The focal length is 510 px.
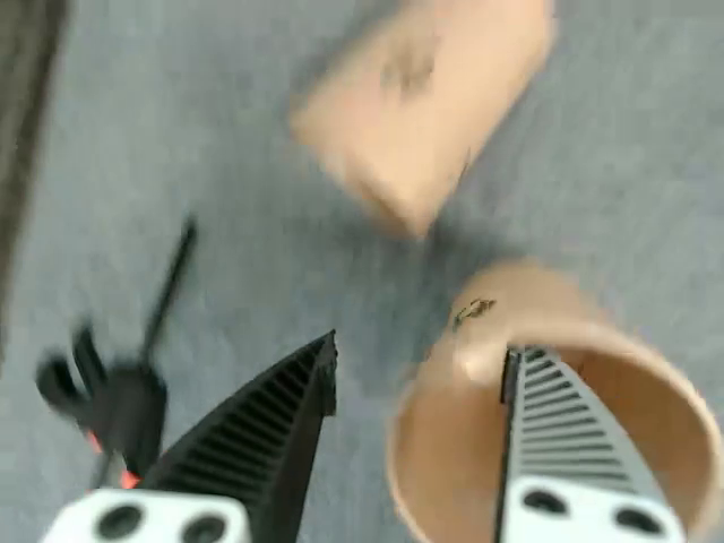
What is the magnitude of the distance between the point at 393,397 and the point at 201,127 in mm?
169

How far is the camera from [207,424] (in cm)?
9.7

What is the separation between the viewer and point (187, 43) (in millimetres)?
277

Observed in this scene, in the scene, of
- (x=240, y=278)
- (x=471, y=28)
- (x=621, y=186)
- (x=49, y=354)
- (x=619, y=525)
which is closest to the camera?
(x=619, y=525)

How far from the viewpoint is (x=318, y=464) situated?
22.4cm

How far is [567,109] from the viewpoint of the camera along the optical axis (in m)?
0.203

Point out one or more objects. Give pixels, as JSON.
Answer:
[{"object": "upright paper cup", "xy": [453, 454]}]

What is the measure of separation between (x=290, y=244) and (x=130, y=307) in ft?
0.324

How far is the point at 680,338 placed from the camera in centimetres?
18.1

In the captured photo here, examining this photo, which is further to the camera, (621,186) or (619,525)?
(621,186)

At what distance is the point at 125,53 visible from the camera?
0.293 meters

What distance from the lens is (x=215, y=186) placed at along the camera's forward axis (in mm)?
261

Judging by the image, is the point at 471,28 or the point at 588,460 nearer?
the point at 588,460

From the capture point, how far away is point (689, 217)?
0.184m

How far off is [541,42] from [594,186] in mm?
57

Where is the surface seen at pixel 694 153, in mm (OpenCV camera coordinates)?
(121, -43, 186)

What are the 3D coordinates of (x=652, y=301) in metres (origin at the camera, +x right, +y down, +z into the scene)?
(0.105, 0.011, 0.186)
